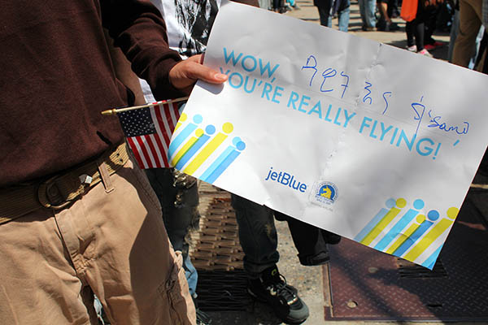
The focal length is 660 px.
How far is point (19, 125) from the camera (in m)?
1.030
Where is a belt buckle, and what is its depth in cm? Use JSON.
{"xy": [50, 193], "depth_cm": 107.9}
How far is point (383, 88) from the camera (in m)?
1.040
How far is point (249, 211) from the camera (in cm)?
162.8
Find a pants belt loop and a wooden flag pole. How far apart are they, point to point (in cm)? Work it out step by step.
Pants belt loop: at (105, 176), depth ≈ 114.6 cm
Wooden flag pole: at (151, 105), depth ≈ 117.5 cm
Offset in the image plane ≈ 14.8 cm
Depth offset = 117.5 − 114.6 = 2.9 cm
Distance = √(offset in the image plane² + depth offset²) = √(14.8² + 2.9²) = 15.1 cm
